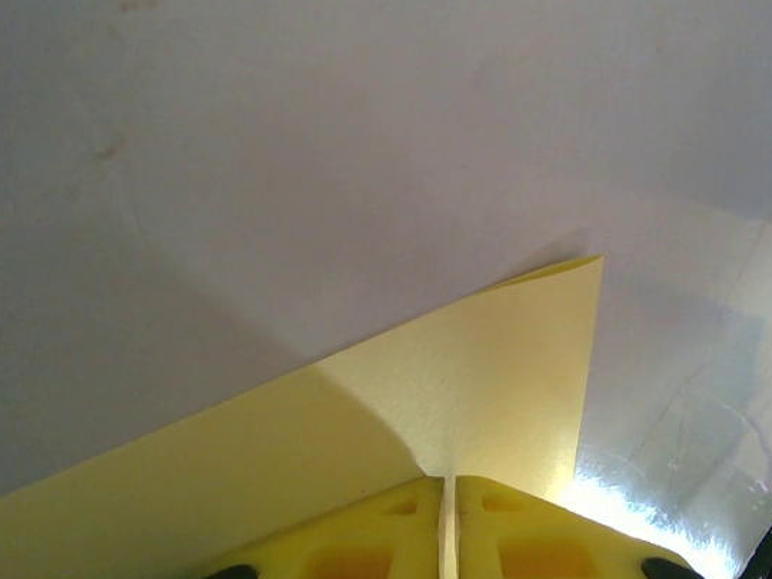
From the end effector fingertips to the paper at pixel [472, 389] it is 0.8 inches.
